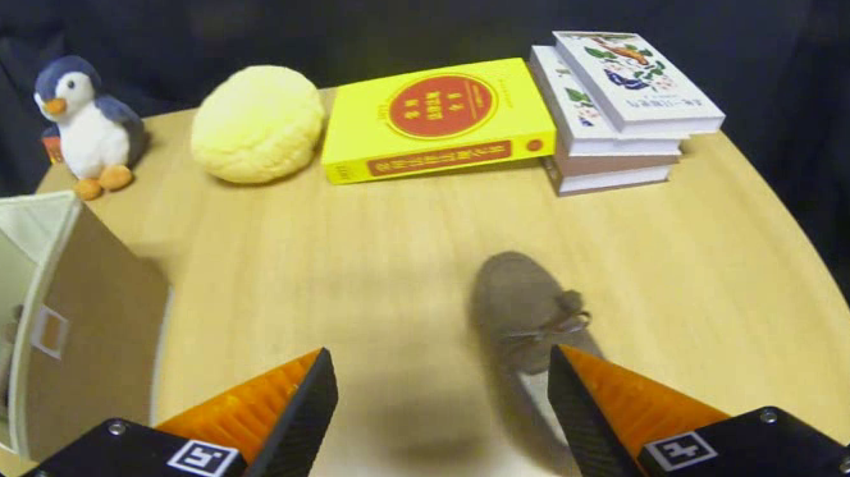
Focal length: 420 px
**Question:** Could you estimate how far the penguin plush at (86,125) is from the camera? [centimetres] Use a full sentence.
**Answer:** From the viewpoint of this photo, the penguin plush at (86,125) is 41.6 cm away.

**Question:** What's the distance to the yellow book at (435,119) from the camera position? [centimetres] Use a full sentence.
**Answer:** The yellow book at (435,119) appears at a camera distance of 48.2 cm.

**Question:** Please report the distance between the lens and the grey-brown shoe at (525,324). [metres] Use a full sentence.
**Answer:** Relative to the camera, the grey-brown shoe at (525,324) sits at a depth of 0.278 m.

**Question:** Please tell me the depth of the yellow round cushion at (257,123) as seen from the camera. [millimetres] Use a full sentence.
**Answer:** The yellow round cushion at (257,123) sits 418 mm from the camera.

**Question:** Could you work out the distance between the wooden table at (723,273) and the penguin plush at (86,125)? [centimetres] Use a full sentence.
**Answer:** As the crow flies, the wooden table at (723,273) to the penguin plush at (86,125) is 81.8 cm.

